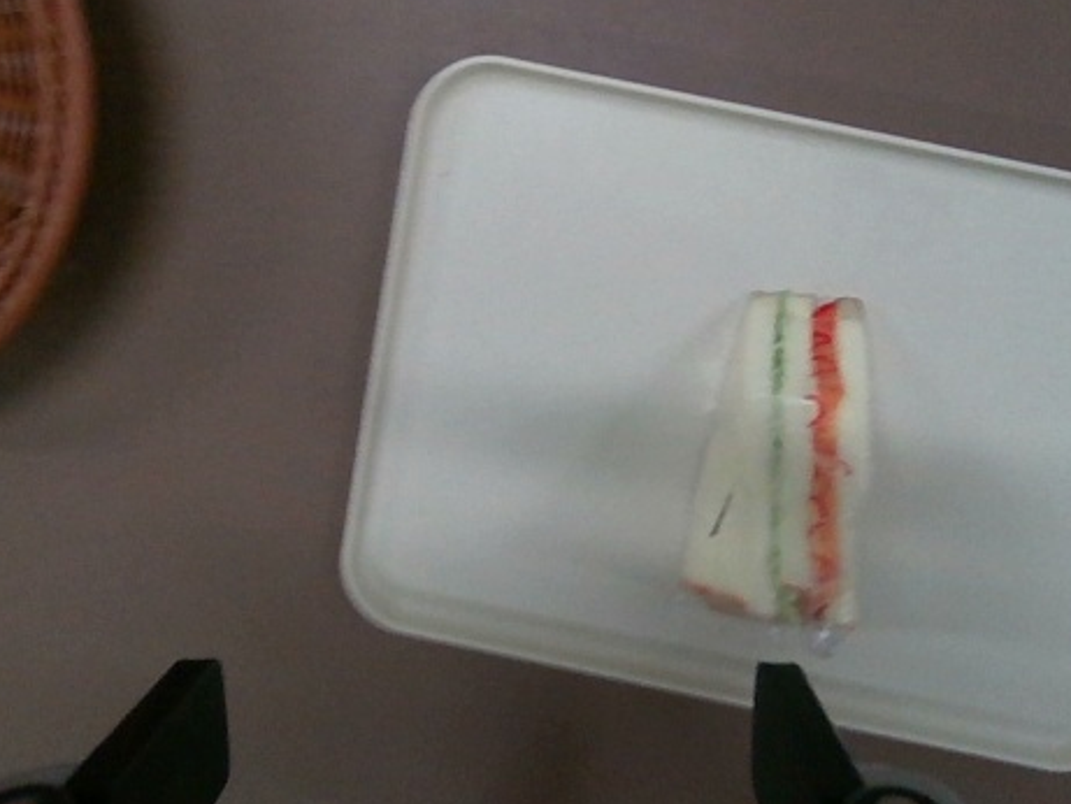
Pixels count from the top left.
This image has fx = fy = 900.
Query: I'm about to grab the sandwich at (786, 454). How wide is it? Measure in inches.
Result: Probably around 2.9 inches.
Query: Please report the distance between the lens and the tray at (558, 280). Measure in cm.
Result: 40.0 centimetres or so.
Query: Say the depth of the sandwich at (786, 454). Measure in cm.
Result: It's roughly 40.7 centimetres from the lens.
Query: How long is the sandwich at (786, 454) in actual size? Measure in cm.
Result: I'd guess 15.3 centimetres.
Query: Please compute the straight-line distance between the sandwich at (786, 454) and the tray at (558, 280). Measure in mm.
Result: My estimate is 129 millimetres.
